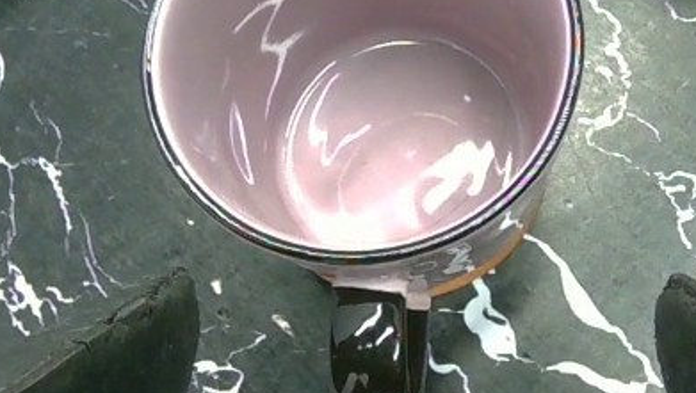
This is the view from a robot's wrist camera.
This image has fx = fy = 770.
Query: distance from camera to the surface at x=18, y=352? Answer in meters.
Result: 0.106
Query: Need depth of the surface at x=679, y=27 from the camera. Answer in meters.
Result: 0.236
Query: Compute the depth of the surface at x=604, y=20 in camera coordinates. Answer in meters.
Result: 0.241
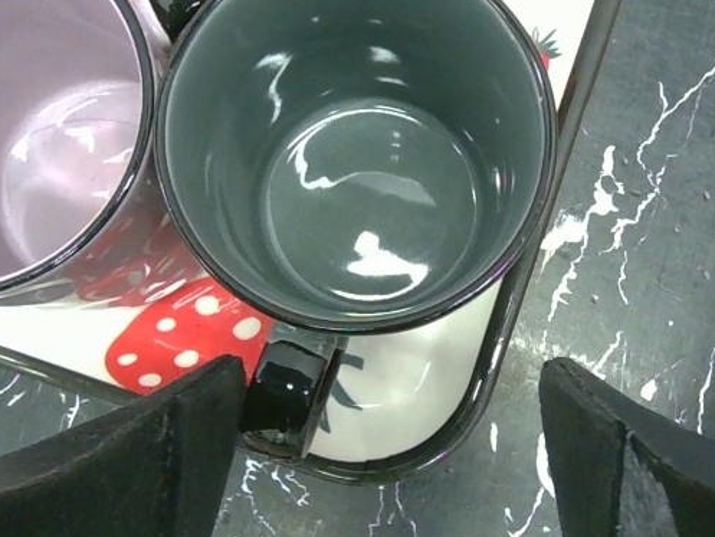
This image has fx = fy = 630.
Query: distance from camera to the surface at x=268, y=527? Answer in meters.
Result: 0.220
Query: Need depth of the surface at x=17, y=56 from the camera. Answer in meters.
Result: 0.197
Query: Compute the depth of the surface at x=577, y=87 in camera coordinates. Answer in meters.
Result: 0.219
